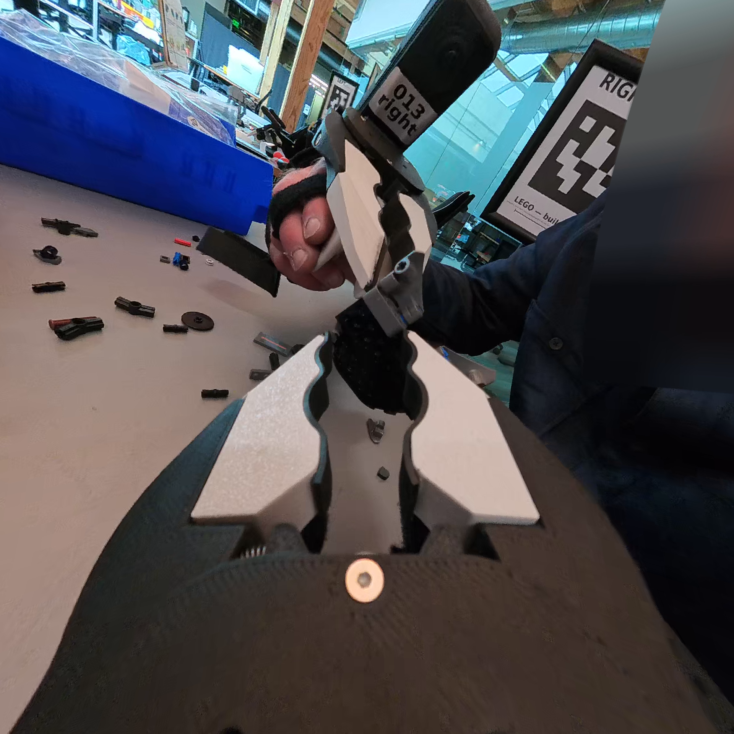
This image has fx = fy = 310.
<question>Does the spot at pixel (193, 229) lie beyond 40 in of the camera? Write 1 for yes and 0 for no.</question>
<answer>0</answer>
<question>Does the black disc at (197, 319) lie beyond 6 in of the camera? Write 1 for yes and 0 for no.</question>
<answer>1</answer>
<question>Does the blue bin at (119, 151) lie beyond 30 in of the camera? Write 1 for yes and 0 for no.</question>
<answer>0</answer>
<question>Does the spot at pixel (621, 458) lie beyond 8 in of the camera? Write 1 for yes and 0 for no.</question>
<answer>1</answer>
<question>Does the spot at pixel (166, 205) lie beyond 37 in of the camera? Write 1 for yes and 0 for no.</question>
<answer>0</answer>
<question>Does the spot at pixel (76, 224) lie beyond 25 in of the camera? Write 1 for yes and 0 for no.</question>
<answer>0</answer>
